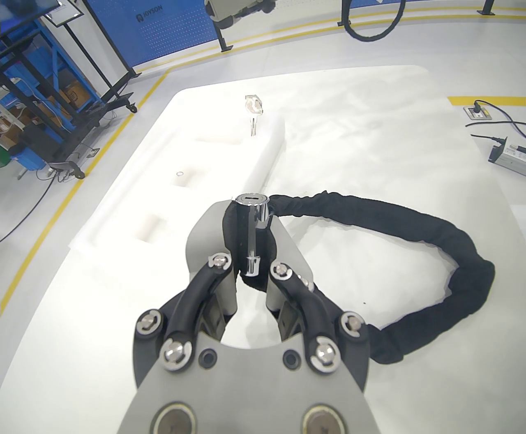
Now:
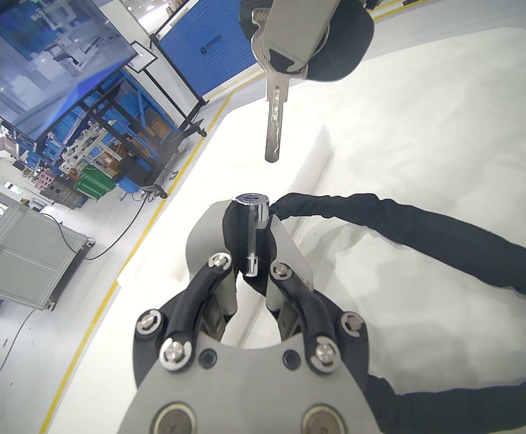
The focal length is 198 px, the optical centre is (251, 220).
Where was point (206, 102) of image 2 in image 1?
[137, 74]
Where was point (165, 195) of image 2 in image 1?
[82, 175]
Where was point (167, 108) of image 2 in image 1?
[89, 73]
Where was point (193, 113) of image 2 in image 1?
[120, 84]
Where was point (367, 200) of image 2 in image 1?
moved
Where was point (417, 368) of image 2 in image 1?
[346, 289]
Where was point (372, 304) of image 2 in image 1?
[315, 252]
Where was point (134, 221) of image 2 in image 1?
[39, 205]
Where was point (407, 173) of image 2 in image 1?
[336, 164]
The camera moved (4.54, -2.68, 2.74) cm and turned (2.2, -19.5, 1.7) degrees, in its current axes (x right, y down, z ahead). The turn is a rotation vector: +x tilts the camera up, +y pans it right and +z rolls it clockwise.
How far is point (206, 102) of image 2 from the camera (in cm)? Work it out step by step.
Same point in image 1: (137, 74)
Lens distortion: too large to triangulate
Estimated depth ≈ 330.8 cm
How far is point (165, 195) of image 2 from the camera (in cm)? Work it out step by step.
Same point in image 1: (82, 175)
Lens distortion: too large to triangulate
Estimated depth ≈ 202.6 cm
